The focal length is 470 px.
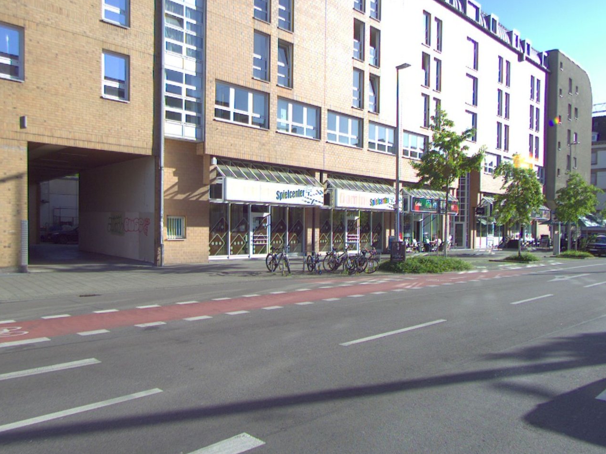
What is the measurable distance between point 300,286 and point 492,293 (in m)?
5.03

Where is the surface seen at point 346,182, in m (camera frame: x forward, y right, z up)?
(27.42, 2.42, 2.42)

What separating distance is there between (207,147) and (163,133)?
2329 millimetres

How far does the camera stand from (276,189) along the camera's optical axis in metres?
22.9

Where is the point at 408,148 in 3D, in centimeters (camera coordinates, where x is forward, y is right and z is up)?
(3443, 729, 529)

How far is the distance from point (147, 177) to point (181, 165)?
1.72m

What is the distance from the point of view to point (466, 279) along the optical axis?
16.7 metres

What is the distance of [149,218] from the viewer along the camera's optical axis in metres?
18.9

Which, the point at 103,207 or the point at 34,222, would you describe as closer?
the point at 103,207

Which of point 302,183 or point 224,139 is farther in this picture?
point 302,183

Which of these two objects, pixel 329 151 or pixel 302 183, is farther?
pixel 329 151

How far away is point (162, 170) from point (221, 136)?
140 inches

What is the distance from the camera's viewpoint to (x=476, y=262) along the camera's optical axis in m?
25.9

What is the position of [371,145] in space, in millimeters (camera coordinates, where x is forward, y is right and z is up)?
(33328, 4634, 5384)

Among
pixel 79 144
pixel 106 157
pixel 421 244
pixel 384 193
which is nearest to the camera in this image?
pixel 79 144

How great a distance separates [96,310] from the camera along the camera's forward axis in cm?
897

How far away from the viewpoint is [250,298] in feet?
36.3

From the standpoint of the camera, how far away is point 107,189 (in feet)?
71.2

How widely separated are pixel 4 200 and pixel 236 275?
8069 mm

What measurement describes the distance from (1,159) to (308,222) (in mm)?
15799

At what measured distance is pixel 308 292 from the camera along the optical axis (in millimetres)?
12452

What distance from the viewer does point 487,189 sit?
42.9 m

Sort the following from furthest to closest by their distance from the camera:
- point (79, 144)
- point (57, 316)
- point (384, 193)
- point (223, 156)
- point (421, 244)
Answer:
point (421, 244) > point (384, 193) > point (223, 156) > point (79, 144) > point (57, 316)
